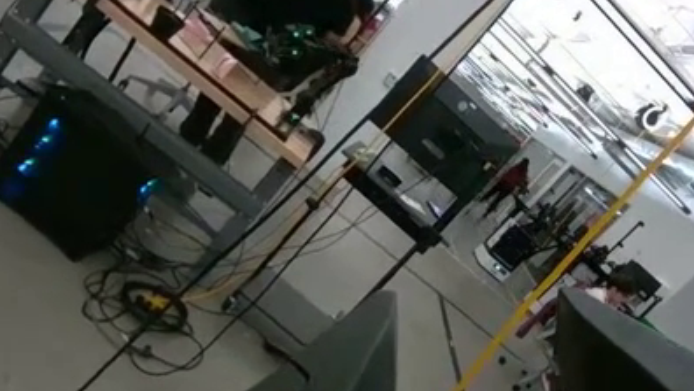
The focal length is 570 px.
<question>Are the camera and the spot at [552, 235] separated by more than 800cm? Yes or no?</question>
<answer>no</answer>
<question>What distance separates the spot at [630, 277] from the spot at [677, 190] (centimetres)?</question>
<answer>around 86.2cm</answer>
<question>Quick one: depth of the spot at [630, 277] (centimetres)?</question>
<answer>around 428.8cm</answer>
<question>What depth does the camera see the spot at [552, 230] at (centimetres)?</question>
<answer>around 456.4cm</answer>
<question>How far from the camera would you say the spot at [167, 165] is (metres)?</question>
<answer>around 2.309m</answer>
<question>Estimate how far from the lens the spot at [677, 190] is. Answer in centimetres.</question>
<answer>around 439.7cm</answer>
